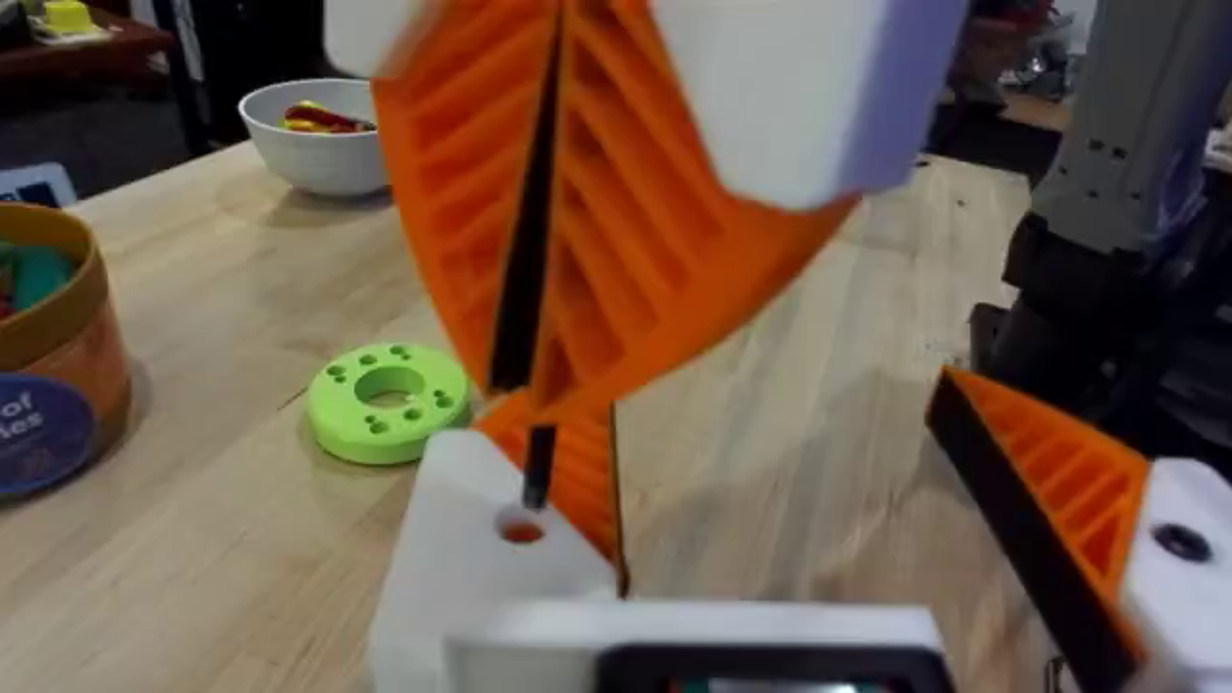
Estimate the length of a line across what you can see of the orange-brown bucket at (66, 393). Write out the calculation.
Physical span ≈ 13.5 cm
Edge pixels: (65, 214), (65, 476)
Apparent span = 476 - 214 = 262 px
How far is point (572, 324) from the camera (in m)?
0.12
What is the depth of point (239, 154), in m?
0.68
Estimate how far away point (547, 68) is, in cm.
11.3
